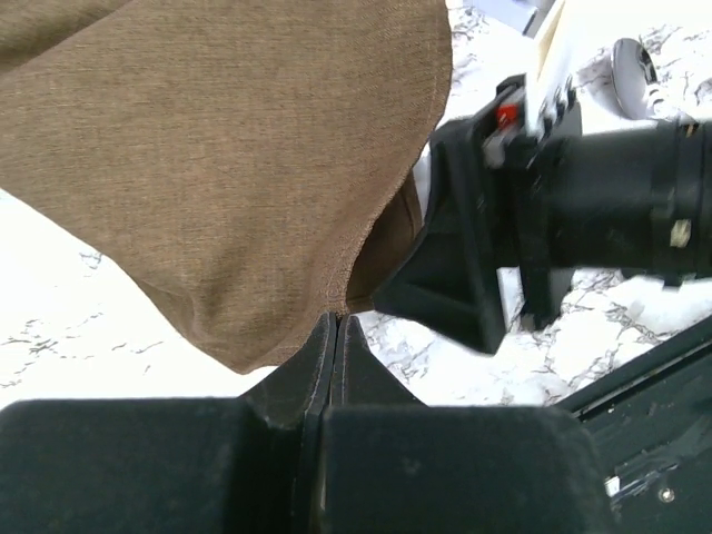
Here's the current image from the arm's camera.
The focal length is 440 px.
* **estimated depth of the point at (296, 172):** 9.3 inches.
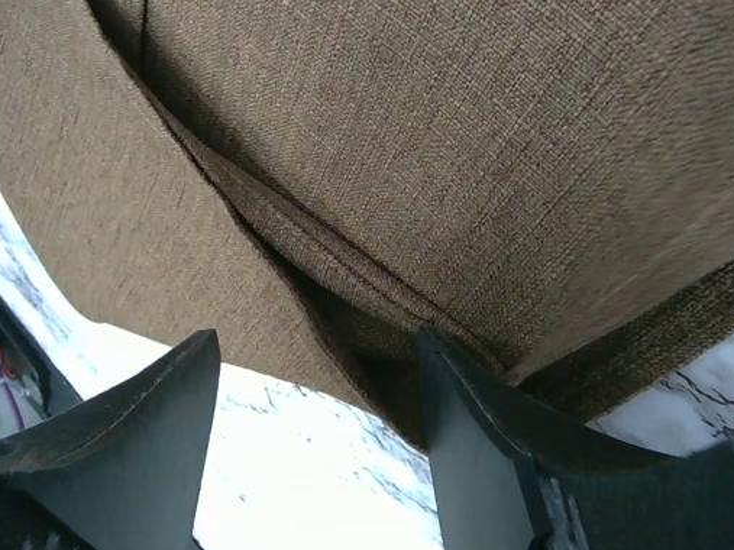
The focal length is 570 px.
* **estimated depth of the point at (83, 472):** 2.7 inches.
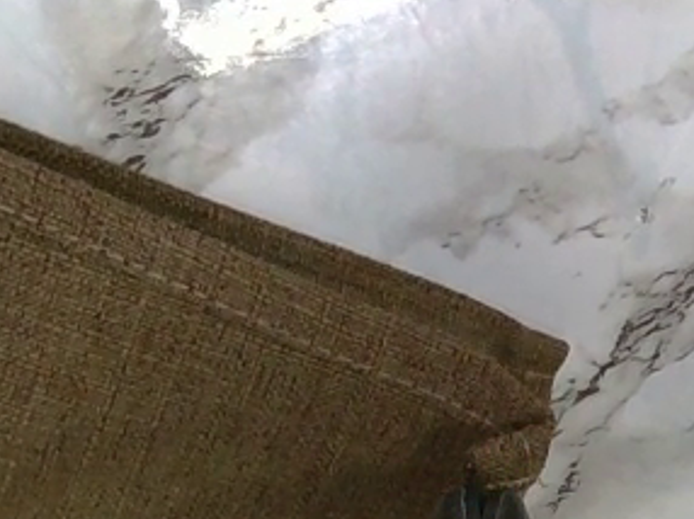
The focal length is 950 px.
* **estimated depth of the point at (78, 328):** 6.8 inches.
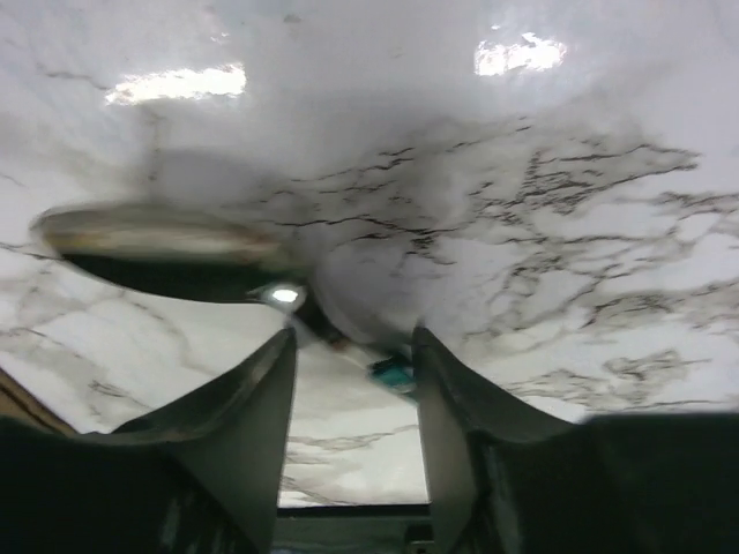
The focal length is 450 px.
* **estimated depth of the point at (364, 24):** 3.4 inches.
